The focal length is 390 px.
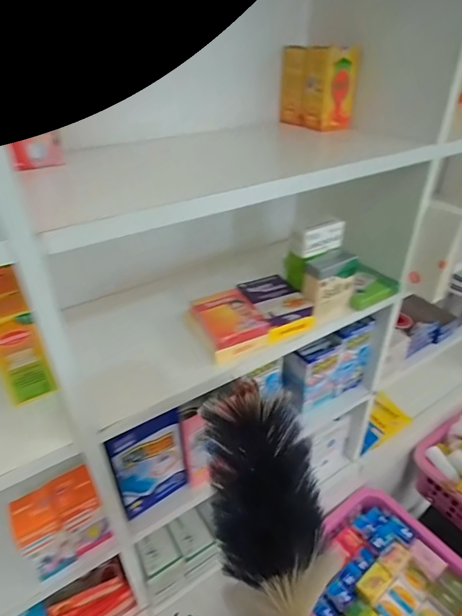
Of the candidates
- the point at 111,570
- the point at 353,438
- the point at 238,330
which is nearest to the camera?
the point at 238,330

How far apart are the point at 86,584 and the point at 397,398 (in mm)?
1001

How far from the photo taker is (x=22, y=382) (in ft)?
1.368

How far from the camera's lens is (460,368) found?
1119 millimetres

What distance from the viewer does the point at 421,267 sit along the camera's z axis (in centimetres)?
58.5

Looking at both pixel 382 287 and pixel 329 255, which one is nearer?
pixel 329 255

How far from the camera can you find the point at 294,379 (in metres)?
0.665

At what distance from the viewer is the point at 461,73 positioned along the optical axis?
438 mm

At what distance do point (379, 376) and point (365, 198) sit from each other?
1.086 ft

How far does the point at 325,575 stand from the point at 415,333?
1.817ft

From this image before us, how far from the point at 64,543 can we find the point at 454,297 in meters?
0.843

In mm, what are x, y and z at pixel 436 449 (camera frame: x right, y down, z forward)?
(510, 353, 976)

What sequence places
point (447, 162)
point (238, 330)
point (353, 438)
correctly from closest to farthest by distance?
point (238, 330) < point (353, 438) < point (447, 162)

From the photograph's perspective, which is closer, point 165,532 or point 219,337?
point 219,337

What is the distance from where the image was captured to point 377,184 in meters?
0.567

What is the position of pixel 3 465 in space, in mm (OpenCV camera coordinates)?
(-431, 299, 744)

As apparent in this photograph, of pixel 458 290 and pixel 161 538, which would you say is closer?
pixel 161 538

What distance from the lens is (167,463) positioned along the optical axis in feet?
1.783

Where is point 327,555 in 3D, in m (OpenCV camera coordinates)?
(0.095, 0.242, 0.383)

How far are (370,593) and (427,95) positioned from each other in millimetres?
840

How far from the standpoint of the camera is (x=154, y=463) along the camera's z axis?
525 millimetres

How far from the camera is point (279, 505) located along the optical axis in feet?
1.180

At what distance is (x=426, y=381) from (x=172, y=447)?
3.086 feet
